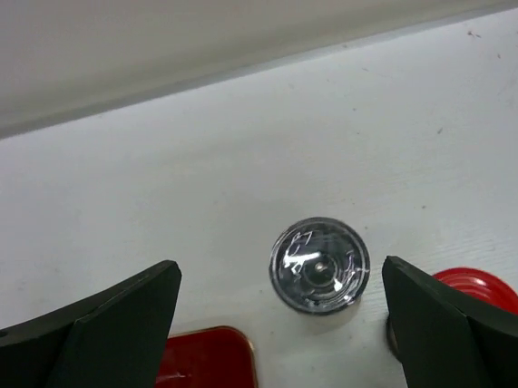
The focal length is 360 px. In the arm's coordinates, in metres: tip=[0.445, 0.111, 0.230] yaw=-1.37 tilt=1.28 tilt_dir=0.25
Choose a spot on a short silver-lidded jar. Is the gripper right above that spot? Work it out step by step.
Short silver-lidded jar: at (319, 257)
Going straight down, the gripper lands at: (305, 299)
Error right in the image ~ 0.009 m
Error up in the image ~ 0.026 m
Image right, in the arm's axes = (cos(yaw), sin(yaw)) = (cos(-1.37), sin(-1.37)) = (0.199, -0.980)
Image up, in the arm's axes = (-sin(yaw), cos(yaw)) = (0.980, 0.199)
Move = error right * image right + error up * image up = 0.009 * (0.199, -0.980) + 0.026 * (0.980, 0.199) = (0.027, -0.004) m
Target = tip + move = (0.445, 0.111) + (0.027, -0.004) = (0.472, 0.107) m
Distance to move = sqrt(0.027**2 + (-0.004)**2) = 0.027 m
Lined up (within 0.02 m)? 0.027 >= 0.02, so no
